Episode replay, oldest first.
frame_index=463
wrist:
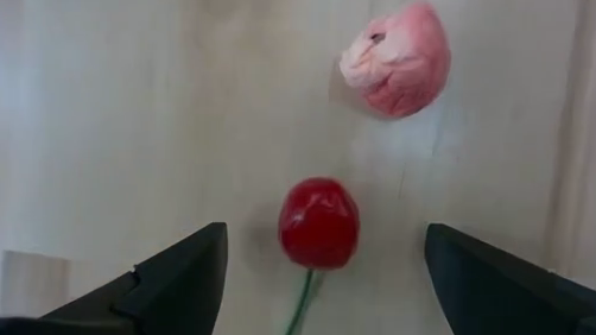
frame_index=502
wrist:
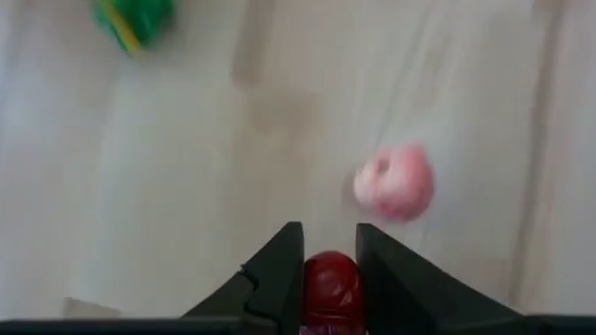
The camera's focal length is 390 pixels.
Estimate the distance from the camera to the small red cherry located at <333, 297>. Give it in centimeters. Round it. 9 cm
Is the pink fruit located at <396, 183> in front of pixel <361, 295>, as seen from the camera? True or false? false
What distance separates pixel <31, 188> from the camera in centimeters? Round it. 15 cm
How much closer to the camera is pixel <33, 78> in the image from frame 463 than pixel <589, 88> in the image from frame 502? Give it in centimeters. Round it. 3 cm
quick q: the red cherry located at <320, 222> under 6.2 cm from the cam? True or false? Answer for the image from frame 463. false
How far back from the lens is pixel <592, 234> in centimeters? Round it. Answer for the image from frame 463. 11 cm
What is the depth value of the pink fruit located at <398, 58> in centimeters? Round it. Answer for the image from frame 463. 9 cm
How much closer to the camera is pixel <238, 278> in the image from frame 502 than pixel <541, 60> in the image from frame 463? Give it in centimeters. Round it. 4 cm
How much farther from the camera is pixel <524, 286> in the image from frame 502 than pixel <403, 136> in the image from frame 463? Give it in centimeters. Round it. 3 cm
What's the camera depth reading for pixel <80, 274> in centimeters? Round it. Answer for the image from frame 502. 15 cm
